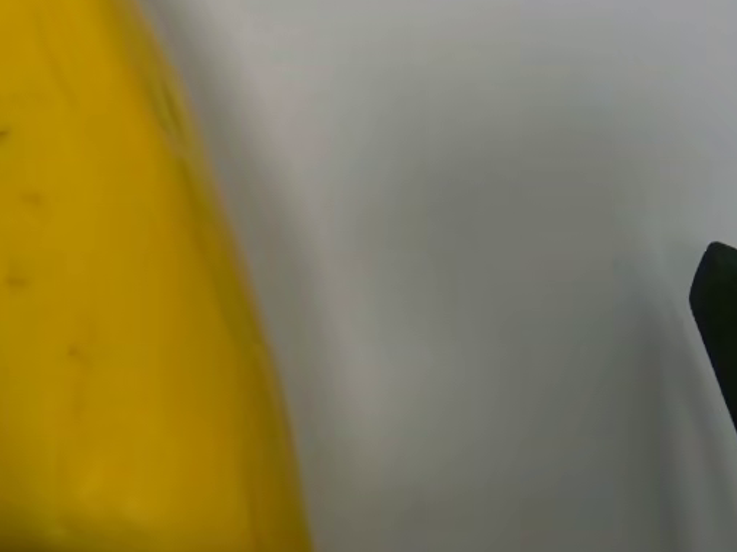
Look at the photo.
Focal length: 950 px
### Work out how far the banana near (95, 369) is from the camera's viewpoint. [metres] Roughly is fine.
From the viewpoint of this photo, the banana near (95, 369) is 0.09 m away.

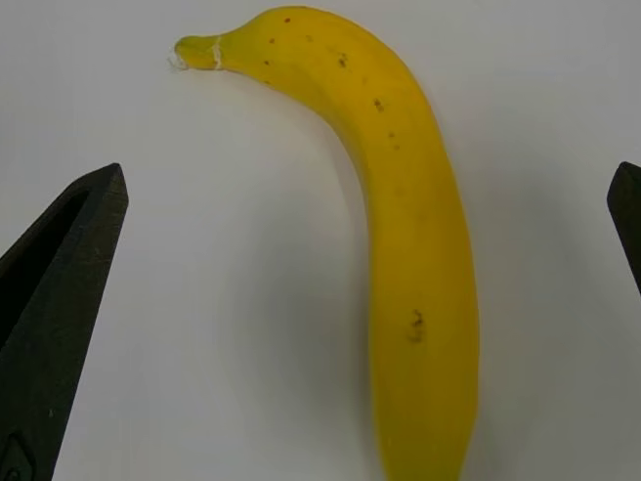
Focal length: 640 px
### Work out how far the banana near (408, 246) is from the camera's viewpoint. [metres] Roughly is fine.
From the viewpoint of this photo, the banana near (408, 246) is 0.20 m away.

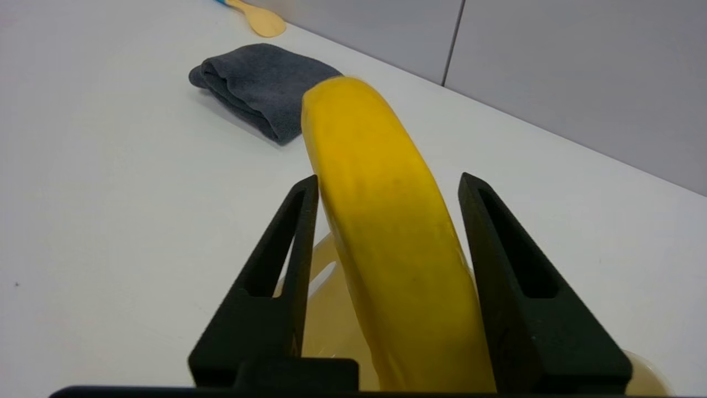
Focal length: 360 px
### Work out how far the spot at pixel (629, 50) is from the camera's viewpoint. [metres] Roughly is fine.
From the viewpoint of this photo, the spot at pixel (629, 50) is 0.28 m away.

